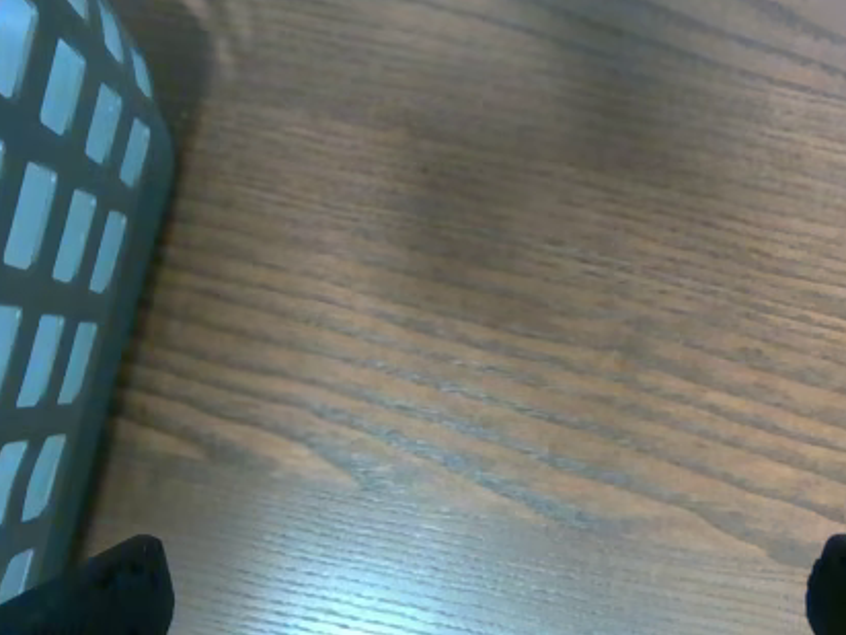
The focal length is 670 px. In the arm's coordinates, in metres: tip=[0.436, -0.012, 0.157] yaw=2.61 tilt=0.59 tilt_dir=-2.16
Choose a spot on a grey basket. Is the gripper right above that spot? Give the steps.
Grey basket: pixel (1, 146)
Where the gripper would land: (470, 480)
Gap right in the image ≈ -0.108 m
Gap up in the image ≈ 0.083 m
Image right, in the arm's axes = (cos(yaw), sin(yaw)) = (cos(2.61), sin(2.61)) = (-0.862, 0.507)
Image up, in the arm's axes = (-sin(yaw), cos(yaw)) = (-0.507, -0.862)
Move = gap right · image right + gap up · image up = -0.108 · (-0.862, 0.507) + 0.083 · (-0.507, -0.862) = (0.051, -0.126) m
Target = tip + move = (0.436, -0.012) + (0.051, -0.126) = (0.487, -0.138) m
Length of the move = √(0.051² + (-0.126)²) = 0.136 m
Lined up (within 0.02 m)? 0.136 ≥ 0.02, so no
